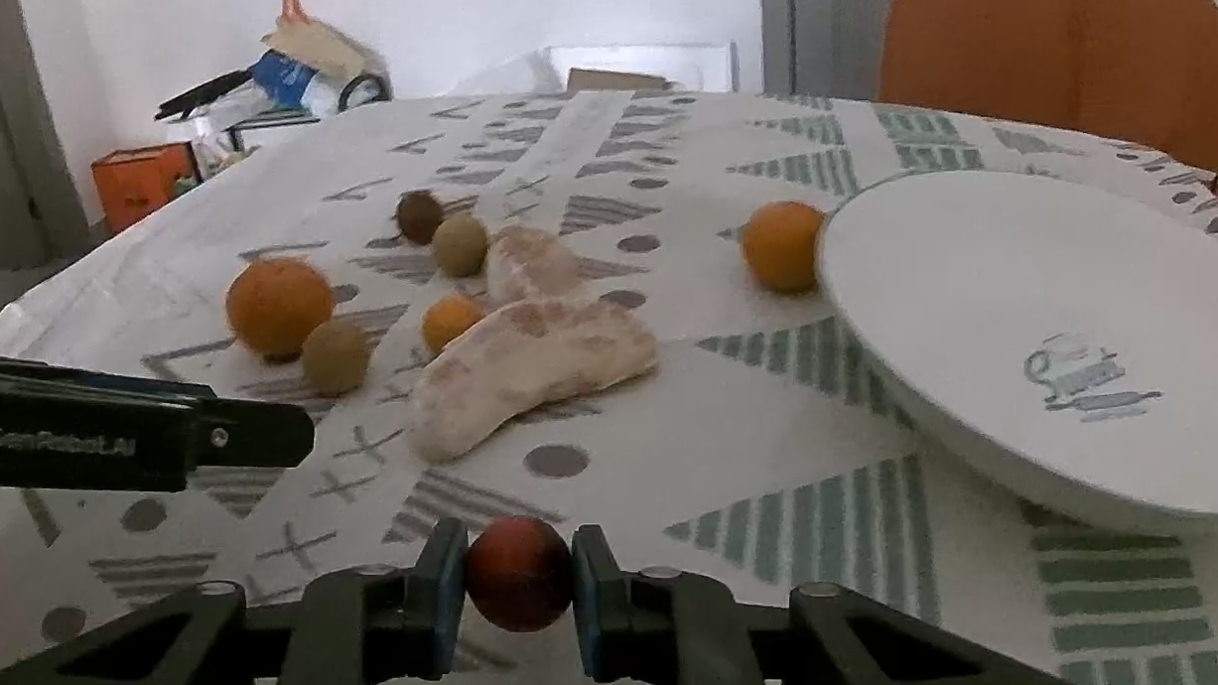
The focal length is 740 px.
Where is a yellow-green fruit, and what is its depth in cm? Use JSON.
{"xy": [335, 356], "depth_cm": 26.2}
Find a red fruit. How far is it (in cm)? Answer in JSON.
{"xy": [516, 567], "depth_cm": 12.1}
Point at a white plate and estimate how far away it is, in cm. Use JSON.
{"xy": [1096, 352], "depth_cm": 21.8}
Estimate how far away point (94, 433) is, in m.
0.127
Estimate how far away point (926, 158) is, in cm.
38.0
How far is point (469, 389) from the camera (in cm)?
23.8
